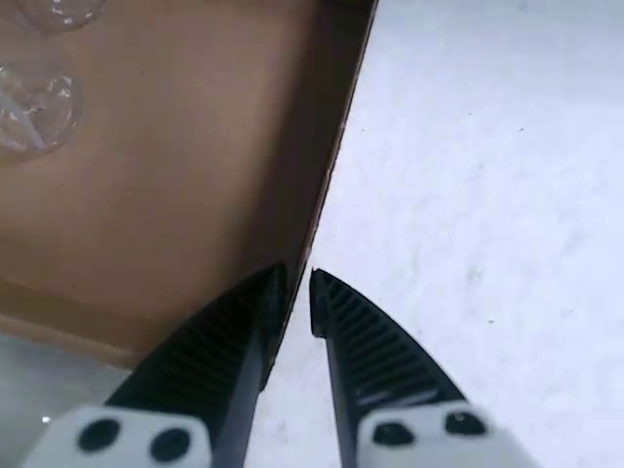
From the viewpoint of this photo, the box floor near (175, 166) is 0.163 m away.
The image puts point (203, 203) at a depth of 0.161 m.
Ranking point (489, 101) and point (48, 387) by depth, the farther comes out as point (489, 101).
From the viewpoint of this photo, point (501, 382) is 0.154 m away.
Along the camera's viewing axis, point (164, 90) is 0.168 m out.
